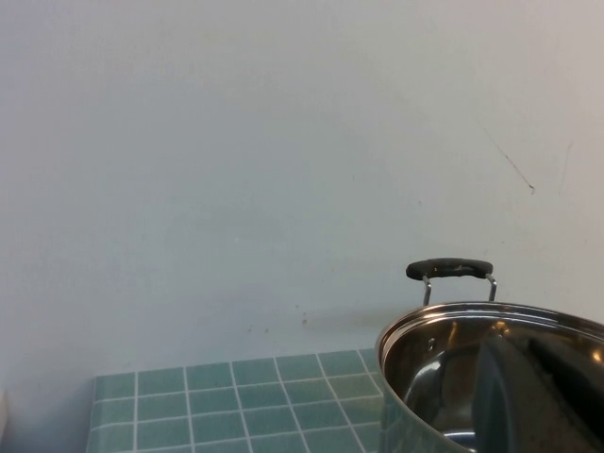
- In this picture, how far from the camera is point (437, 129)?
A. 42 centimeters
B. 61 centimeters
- B. 61 centimeters
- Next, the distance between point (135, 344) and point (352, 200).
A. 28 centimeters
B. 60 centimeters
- A. 28 centimeters
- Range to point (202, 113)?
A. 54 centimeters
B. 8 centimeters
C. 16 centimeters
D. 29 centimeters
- A. 54 centimeters
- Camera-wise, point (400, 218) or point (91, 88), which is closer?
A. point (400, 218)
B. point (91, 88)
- B. point (91, 88)
